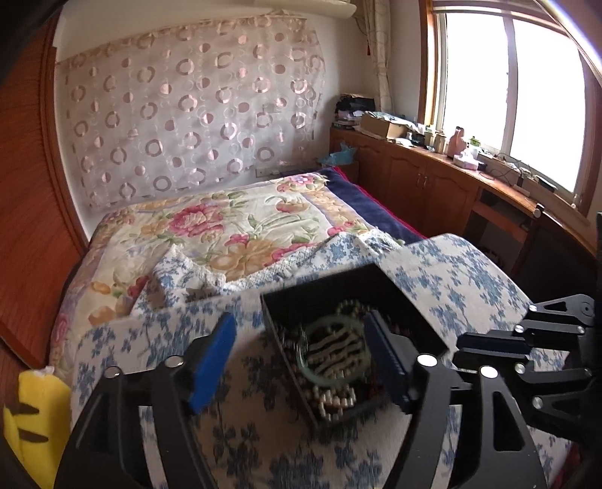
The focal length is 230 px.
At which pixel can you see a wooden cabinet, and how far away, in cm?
(433, 181), 122.6 cm

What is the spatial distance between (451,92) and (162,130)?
2.346 metres

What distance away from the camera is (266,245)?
2.701ft

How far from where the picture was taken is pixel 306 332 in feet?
0.718

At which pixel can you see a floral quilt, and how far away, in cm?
(226, 226), 94.5 cm

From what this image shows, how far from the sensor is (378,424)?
15.7cm

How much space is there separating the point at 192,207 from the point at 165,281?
0.613 m

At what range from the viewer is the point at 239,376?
196 mm

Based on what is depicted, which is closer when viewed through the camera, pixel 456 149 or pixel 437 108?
pixel 456 149

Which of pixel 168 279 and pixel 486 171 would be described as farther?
pixel 486 171

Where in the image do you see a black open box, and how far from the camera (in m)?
(351, 286), 0.244 m

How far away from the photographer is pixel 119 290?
59.4cm

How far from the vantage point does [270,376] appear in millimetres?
198

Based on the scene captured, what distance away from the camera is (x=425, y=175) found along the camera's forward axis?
49.73 inches

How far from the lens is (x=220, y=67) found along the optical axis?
128.0 cm

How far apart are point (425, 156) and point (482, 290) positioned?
127.1 centimetres

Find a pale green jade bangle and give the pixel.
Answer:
(322, 380)

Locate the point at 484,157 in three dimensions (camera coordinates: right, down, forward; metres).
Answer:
(1.253, -0.673, 1.094)

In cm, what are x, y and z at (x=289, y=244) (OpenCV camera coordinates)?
(-3.9, -4.2, 83.1)

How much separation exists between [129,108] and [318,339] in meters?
2.026

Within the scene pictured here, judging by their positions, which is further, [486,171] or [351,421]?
[486,171]
